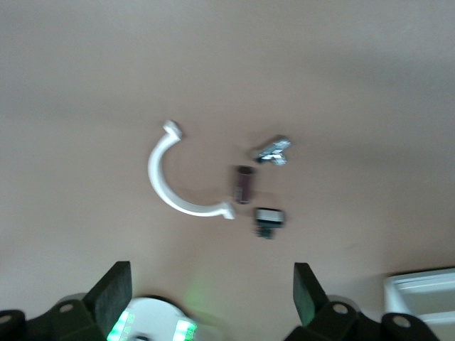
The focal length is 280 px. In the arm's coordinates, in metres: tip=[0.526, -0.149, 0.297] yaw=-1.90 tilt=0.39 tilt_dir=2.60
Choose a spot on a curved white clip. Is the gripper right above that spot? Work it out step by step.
Curved white clip: at (225, 209)
Where the gripper would land: (238, 127)
Gap right in the image ≈ -0.023 m
Gap up in the image ≈ -0.145 m
Image right, in the arm's axes = (cos(yaw), sin(yaw)) = (cos(-1.90), sin(-1.90)) = (-0.323, -0.946)
Image up, in the arm's axes = (-sin(yaw), cos(yaw)) = (0.946, -0.323)
Move = gap right * image right + gap up * image up = -0.023 * (-0.323, -0.946) + (-0.145) * (0.946, -0.323) = (-0.130, 0.069) m
Goal = tip + move = (0.526, -0.149) + (-0.130, 0.069) = (0.396, -0.080) m
Distance to move = sqrt((-0.130)^2 + 0.069^2) = 0.147 m
Lined up (within 0.02 m)? 0.147 >= 0.02, so no
